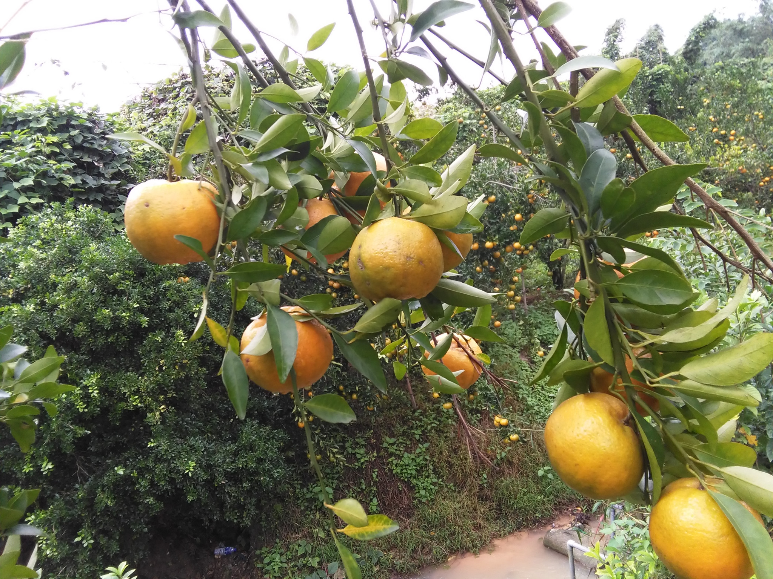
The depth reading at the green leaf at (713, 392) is 13.8 in.
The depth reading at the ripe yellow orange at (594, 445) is 14.9 in.
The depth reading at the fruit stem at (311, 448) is 16.1 in.
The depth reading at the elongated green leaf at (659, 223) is 15.3 in.
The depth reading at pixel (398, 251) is 14.8 in.
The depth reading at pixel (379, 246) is 14.9 in.
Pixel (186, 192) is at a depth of 16.7 in.
